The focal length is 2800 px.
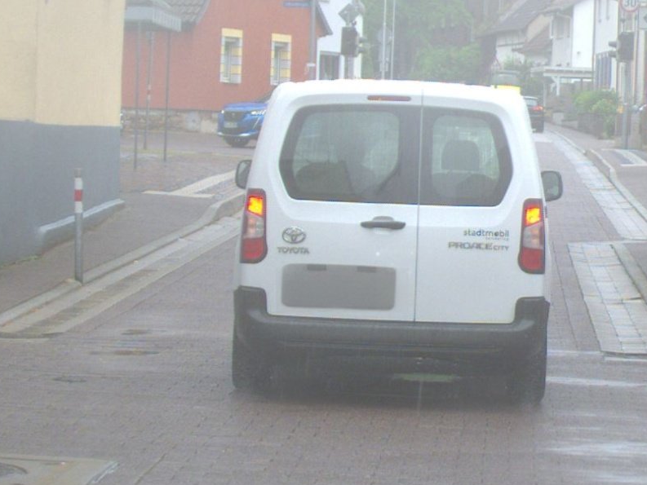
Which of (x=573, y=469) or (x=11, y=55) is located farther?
(x=11, y=55)

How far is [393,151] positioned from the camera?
15.0 metres

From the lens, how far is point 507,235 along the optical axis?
14990 mm

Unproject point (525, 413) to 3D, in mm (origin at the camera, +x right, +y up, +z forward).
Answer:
(1123, -948, 15542)

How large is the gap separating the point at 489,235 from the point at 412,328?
0.65 metres

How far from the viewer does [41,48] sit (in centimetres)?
2609

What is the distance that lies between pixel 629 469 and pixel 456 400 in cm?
230

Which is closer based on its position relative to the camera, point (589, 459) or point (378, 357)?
point (589, 459)

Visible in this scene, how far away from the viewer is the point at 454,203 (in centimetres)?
1502

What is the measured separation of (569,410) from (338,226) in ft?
5.54

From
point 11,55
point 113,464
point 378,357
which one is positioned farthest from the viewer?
point 11,55

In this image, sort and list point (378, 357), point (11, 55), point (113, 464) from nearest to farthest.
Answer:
point (113, 464) → point (378, 357) → point (11, 55)

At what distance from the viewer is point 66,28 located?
85.9 ft

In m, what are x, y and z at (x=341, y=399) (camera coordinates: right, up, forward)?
(0.10, -0.84, 15.13)

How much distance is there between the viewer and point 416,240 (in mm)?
14994

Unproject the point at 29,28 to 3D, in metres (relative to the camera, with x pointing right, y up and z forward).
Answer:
(-2.73, 1.98, 26.09)

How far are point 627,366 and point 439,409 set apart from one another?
10.4 ft

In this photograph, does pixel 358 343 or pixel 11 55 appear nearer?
pixel 358 343

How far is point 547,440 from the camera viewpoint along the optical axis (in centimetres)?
1430

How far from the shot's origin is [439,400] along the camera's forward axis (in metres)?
15.9

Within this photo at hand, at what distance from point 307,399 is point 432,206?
1.37 meters

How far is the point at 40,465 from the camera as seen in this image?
486 inches

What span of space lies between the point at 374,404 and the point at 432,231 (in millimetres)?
1118
